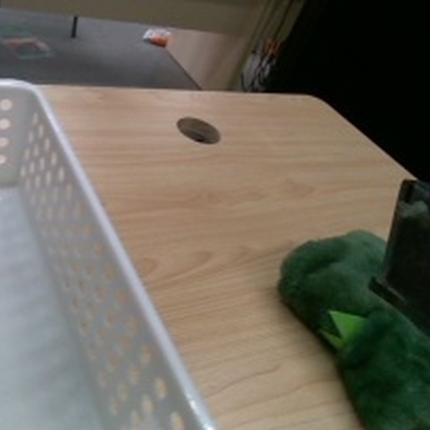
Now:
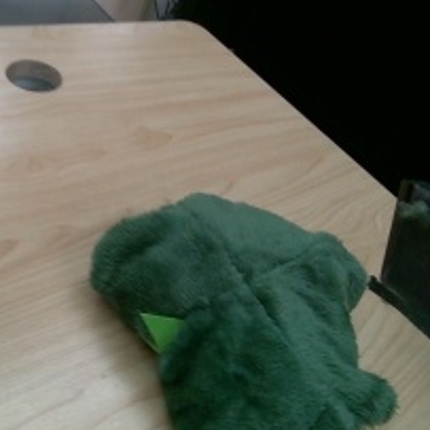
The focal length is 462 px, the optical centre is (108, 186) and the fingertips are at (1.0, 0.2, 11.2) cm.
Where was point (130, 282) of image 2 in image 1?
[318, 288]
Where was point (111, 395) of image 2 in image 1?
[299, 373]
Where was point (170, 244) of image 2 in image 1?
[350, 262]
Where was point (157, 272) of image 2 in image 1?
[342, 281]
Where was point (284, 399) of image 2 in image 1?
out of view
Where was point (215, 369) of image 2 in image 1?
[395, 355]
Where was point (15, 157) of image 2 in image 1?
[198, 192]
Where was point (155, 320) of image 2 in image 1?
[342, 317]
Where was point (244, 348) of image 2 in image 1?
[419, 341]
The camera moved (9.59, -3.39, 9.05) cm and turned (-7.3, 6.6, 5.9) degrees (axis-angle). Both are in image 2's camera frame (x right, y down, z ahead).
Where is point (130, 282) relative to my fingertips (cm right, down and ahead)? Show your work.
In image 1: (318, 288)
Lens distortion: small
Corrected for the turn = (318, 288) rotated by (7.3, -6.6, -5.9) degrees = (260, 207)
Shift in x = 260 − 130 = 130 px
Pixels from centre = 260 − 108 = 152 px
Depth = (focal length × move right − pixels from centre × move ahead) ÷ shift = (462 × 9.59 − 152 × 9.05) ÷ 130 = (4430.58 − 1375.6) ÷ 130 = 3054.98 ÷ 130 = 23.5 cm
Right of the camera = (x − centre x) × depth ÷ focal length = (130 − 108) × 23.5 ÷ 462 = 1.1 cm
Down from the camera = (y − centre y) × depth ÷ focal length = (282 − 186) × 23.5 ÷ 462 = 4.9 cm
From the fingertips = (right, down, depth) − fingertips = (1.1, 4.9, 23.5) − (1.0, 0.2, 11.2) = (0.1, 4.7, 12.3) cm
Would the fingertips close on that exact spot? no
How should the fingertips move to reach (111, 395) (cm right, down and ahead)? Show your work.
In image 1: (299, 373)
Lens distortion: small
Corrected for the turn = (299, 373) rotated by (7.3, -6.6, -5.9) degrees = (247, 286)
Shift in x = 247 − 111 = 136 px
Pixels from centre = 247 − 108 = 139 px
Depth = (focal length × move right − pixels from centre × move ahead) ÷ shift = (462 × 9.59 − 139 × 9.05) ÷ 136 = (4430.58 − 1257.95) ÷ 136 = 3172.63 ÷ 136 = 23.3 cm
Right of the camera = (x − centre x) × depth ÷ focal length = (111 − 108) × 23.3 ÷ 462 = 0.2 cm
Down from the camera = (y − centre y) × depth ÷ focal length = (395 − 186) × 23.3 ÷ 462 = 10.5 cm
From the fingertips = (right, down, depth) − fingertips = (0.2, 10.5, 23.3) − (1.0, 0.2, 11.2) = (-0.8, 10.3, 12.1) cm
Would the fingertips close on that exact spot? no
